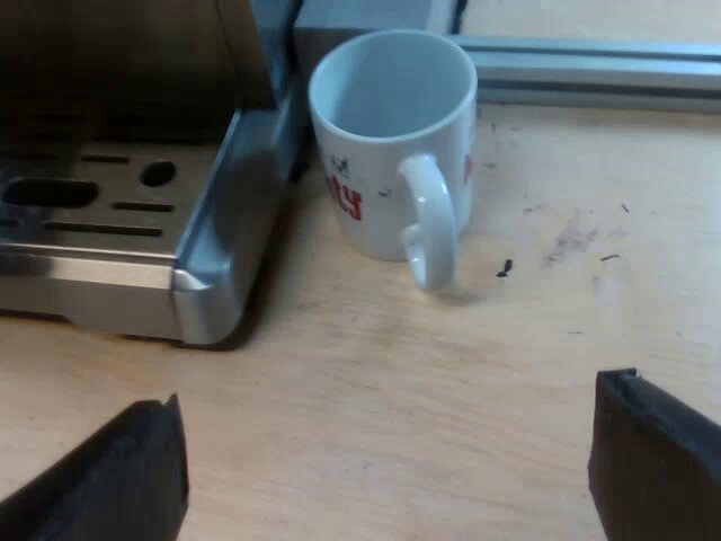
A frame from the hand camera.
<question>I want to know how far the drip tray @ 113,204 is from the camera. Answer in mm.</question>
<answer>Somewhere near 364mm.</answer>
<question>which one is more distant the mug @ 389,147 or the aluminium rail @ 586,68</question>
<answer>I think the aluminium rail.</answer>
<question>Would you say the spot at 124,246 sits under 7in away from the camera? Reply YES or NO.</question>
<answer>NO</answer>
